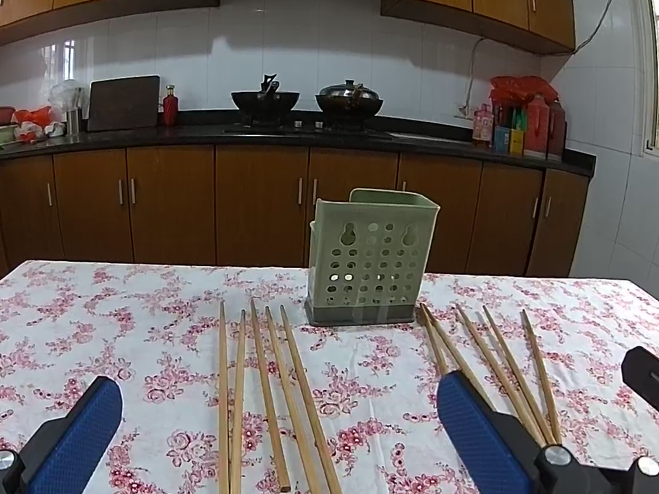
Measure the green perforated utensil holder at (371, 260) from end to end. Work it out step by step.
True size: about 15.4 cm
Opposite edges: (366, 324), (378, 188)
Size in the image = sqrt((378 - 366)^2 + (324 - 188)^2) = 137 px
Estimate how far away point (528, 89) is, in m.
1.60
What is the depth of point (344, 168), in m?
1.46
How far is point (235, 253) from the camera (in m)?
1.59
